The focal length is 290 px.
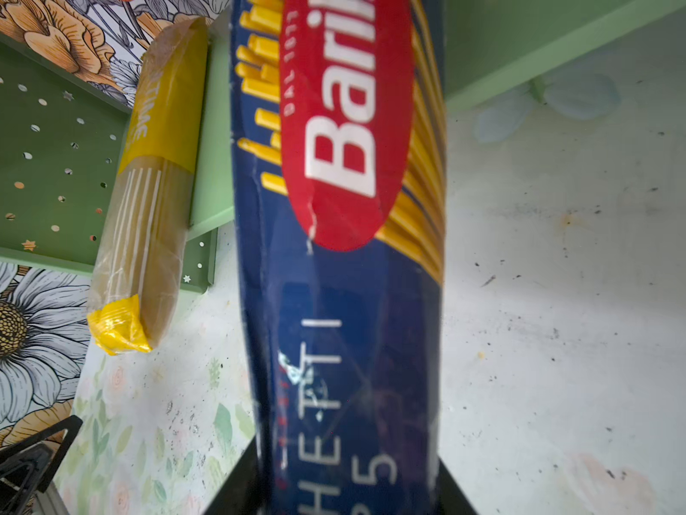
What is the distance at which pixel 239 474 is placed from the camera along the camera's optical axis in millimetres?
68

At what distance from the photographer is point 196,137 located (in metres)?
0.233

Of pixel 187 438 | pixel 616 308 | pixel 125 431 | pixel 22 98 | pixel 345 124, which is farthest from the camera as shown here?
pixel 125 431

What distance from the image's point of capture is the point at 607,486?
15.4 centimetres

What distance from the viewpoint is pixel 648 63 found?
0.193m

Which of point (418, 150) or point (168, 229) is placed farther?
point (168, 229)

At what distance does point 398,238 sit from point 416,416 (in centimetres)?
3.5

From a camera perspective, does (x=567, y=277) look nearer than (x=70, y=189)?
Yes

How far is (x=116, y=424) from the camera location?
46.0cm

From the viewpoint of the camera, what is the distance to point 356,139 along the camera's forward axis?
0.207ft

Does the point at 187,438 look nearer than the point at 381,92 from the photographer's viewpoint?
No

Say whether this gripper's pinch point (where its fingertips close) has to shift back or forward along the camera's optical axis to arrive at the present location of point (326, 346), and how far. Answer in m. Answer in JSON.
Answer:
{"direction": "back", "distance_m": 0.034}

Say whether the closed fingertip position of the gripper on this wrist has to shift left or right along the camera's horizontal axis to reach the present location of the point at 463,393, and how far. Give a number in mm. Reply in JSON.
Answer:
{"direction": "right", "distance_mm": 88}

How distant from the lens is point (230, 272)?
0.382 m

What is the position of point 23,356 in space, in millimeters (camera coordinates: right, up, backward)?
(-652, -188, -569)

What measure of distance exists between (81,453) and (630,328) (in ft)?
2.598

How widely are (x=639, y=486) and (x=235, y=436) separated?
32.8cm

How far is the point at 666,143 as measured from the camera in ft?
0.585

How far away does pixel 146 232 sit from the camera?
187mm

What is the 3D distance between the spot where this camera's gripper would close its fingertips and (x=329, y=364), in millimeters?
48

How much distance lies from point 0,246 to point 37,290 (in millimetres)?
483

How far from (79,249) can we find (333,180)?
1.160ft

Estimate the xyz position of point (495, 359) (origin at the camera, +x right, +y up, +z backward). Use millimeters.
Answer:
(105, -66, -197)

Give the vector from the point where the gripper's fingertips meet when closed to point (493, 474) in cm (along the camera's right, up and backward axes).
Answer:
(10.0, -7.6, -9.0)

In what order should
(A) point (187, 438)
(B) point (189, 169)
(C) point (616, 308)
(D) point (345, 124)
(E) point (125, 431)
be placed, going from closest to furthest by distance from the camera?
(D) point (345, 124)
(C) point (616, 308)
(B) point (189, 169)
(A) point (187, 438)
(E) point (125, 431)

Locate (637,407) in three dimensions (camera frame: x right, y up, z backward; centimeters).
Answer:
(16.1, -7.6, -15.6)

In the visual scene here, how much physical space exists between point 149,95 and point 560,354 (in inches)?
13.34
